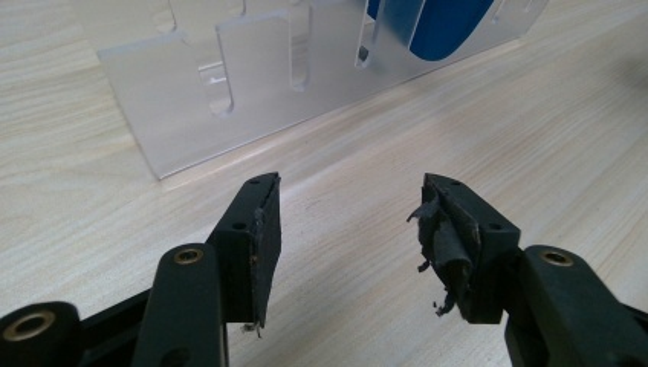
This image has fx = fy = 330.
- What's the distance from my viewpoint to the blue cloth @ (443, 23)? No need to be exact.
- 16 centimetres.
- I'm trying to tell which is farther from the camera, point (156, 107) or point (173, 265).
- Point (156, 107).
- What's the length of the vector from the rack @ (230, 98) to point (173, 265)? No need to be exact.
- 9 centimetres.
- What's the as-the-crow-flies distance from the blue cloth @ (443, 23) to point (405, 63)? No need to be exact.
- 4 centimetres.
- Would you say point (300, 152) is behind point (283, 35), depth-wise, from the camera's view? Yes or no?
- Yes.
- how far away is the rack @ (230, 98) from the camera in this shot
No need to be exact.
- 14 centimetres.
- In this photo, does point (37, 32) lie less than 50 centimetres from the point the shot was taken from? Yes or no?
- Yes.
